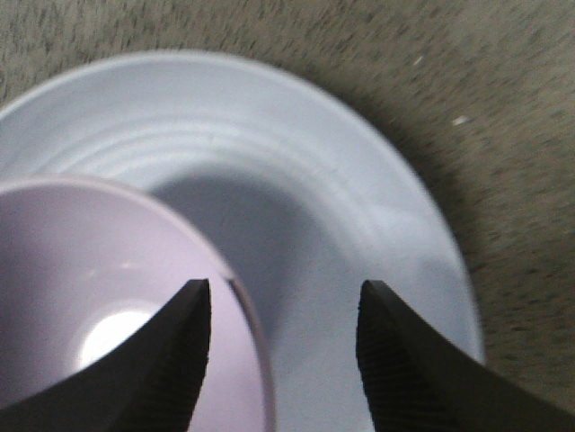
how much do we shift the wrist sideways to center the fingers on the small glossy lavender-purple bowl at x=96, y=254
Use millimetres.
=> Left by 74 millimetres
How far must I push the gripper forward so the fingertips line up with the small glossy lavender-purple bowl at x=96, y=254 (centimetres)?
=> 5.5 centimetres
